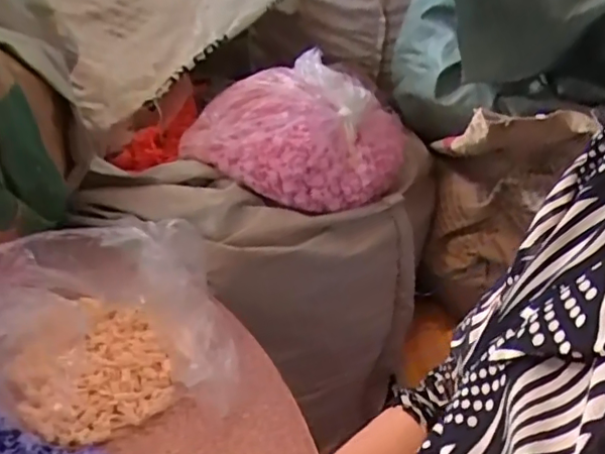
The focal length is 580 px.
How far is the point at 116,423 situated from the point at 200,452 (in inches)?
3.02

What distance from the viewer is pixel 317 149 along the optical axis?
0.730 m

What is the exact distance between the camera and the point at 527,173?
0.806 meters

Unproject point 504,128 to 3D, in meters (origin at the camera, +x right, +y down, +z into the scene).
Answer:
(0.238, -0.116, 0.688)

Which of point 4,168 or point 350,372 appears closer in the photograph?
point 4,168

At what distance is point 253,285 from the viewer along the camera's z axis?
704mm

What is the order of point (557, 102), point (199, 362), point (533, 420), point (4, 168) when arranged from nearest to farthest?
1. point (533, 420)
2. point (199, 362)
3. point (4, 168)
4. point (557, 102)

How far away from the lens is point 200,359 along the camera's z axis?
1.550 feet

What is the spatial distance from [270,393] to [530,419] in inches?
13.43

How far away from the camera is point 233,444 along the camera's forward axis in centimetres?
47.9

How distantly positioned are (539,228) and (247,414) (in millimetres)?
325

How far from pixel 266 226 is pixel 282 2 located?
1.826 feet

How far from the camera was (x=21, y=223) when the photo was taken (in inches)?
25.29

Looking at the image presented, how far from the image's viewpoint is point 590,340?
199 mm

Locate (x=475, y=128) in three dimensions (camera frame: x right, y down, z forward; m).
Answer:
(0.214, -0.121, 0.722)

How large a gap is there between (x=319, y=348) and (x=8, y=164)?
432 mm

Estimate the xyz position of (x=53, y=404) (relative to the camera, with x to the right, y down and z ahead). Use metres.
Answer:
(-0.205, 0.146, 0.482)

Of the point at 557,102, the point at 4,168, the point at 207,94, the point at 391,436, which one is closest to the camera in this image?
the point at 391,436

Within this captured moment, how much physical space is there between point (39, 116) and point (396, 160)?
0.464 meters

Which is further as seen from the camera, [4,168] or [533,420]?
[4,168]

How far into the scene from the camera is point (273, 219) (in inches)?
28.42

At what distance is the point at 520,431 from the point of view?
0.217 m
